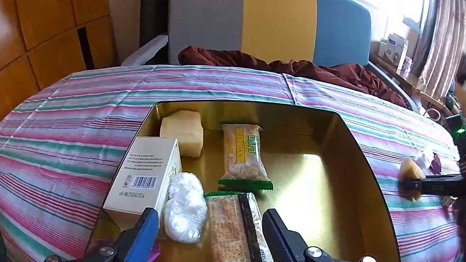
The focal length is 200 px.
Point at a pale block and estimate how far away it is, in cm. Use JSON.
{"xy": [183, 132], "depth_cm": 24.8}
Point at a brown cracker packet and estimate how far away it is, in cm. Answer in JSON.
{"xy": [240, 240], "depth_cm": 16.2}
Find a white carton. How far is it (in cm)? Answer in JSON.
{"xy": [146, 178], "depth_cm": 17.7}
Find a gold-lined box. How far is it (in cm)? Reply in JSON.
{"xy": [358, 158], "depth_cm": 19.9}
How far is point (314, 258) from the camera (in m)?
0.067
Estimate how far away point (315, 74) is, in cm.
46.3
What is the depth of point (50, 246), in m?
0.170
